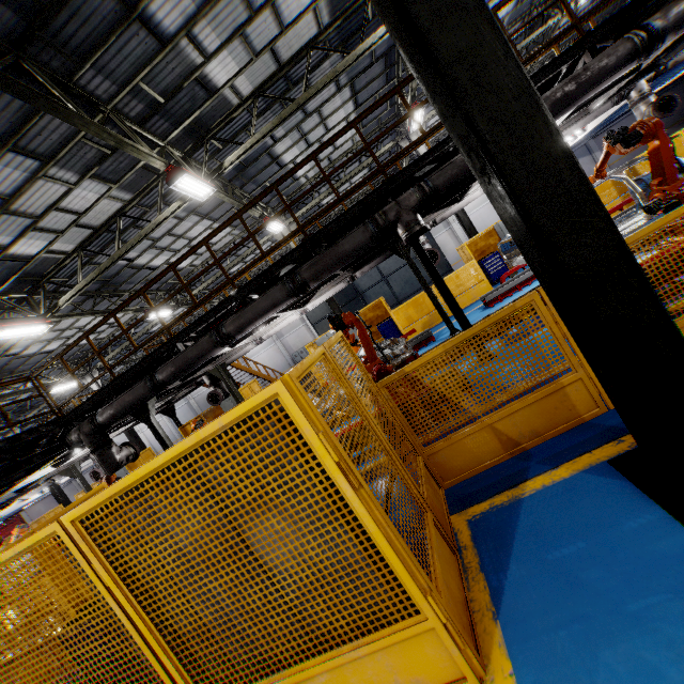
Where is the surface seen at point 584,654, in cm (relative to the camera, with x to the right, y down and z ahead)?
(138, 178, 194)

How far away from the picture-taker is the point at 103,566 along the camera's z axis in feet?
7.93

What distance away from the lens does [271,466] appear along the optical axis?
6.93 ft

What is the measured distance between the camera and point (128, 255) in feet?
45.3

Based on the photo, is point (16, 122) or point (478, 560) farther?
point (16, 122)

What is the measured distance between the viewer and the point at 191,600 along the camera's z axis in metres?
2.38

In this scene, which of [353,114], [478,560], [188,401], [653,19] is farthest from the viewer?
[188,401]

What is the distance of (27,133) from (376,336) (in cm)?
1350

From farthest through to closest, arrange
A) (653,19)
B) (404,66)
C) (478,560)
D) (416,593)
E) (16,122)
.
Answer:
(404,66), (16,122), (653,19), (478,560), (416,593)

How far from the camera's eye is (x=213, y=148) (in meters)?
10.9

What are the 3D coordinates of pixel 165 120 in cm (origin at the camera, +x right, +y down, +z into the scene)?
(-459, -576, 888)

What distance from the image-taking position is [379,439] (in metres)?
2.96

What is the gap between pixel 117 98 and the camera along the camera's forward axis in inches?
297

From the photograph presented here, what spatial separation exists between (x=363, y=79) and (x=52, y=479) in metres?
20.4

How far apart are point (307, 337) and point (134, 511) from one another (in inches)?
1266

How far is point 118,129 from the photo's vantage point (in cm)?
834

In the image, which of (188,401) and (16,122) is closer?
(16,122)

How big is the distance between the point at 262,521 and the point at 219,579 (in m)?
0.50

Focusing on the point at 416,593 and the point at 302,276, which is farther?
the point at 302,276

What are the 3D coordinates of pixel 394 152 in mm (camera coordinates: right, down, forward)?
(3215, -11527, 20781)

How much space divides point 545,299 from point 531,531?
2.20 meters

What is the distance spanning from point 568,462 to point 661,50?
9.05m

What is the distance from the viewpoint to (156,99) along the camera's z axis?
821cm
